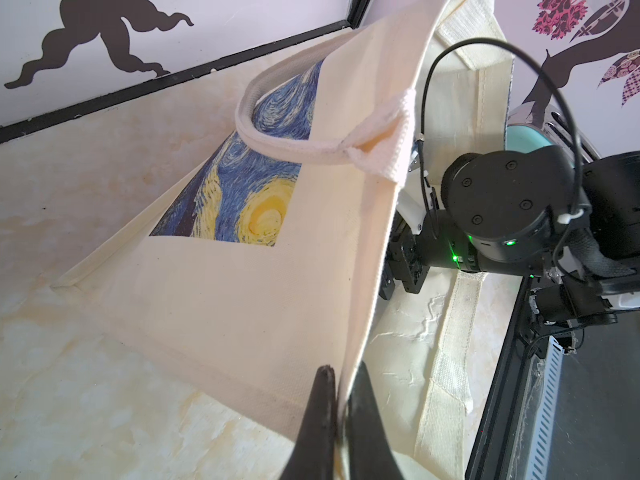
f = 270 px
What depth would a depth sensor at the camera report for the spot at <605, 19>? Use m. approximately 0.485 m
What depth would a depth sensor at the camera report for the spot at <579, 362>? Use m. approximately 0.520 m
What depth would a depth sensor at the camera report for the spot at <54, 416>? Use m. approximately 0.268 m
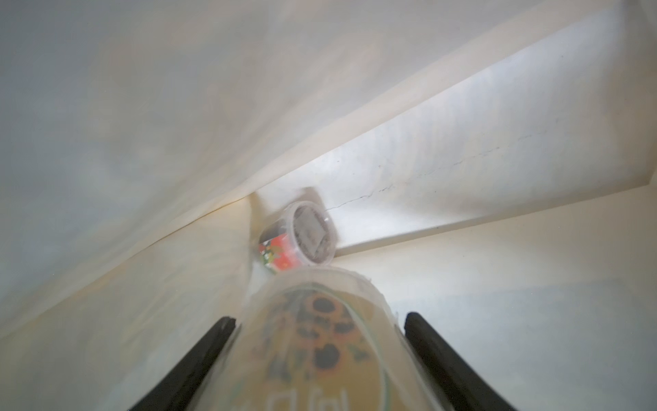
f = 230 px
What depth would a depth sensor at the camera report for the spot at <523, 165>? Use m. approximately 0.181 m
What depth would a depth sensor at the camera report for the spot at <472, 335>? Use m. approximately 0.186 m
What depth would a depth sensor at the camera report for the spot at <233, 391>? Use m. approximately 0.061 m
